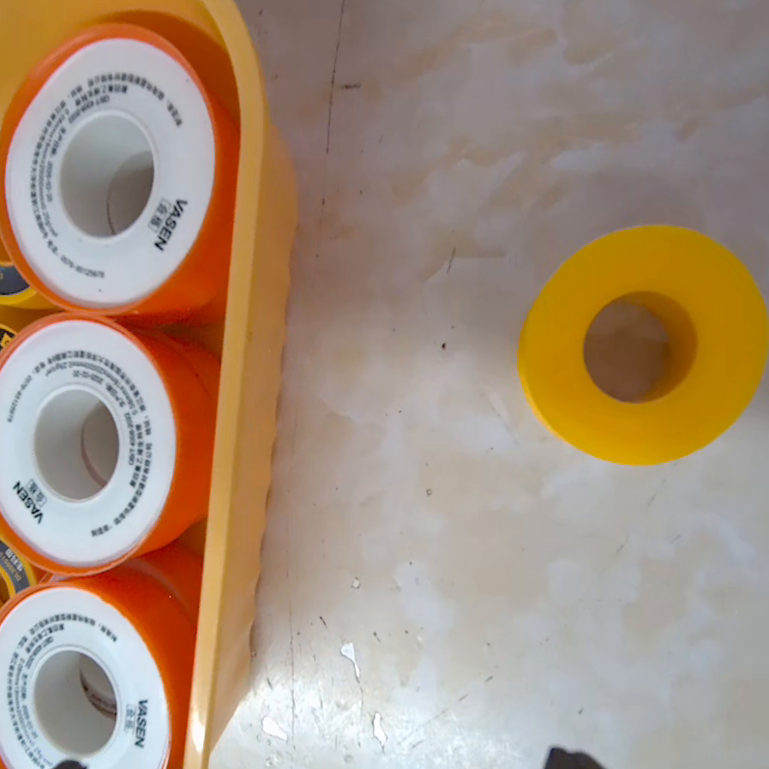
If a tool sweeps the yellow spool seen at (669, 271) leftward in the camera image, does the yellow spool seen at (669, 271) get closer to the orange spool seen at (114, 139)?
a) no b) yes
Answer: b
If the image is read out row by row starting from the top, is the orange spool seen at (114, 139) reached before the yellow spool seen at (669, 271)?
a) yes b) no
Answer: a
To push the yellow spool seen at (669, 271) toward the orange spool seen at (114, 139), should I put my hand on the left or right side of the yellow spool seen at (669, 271), as seen from the camera?
a) left b) right
Answer: b
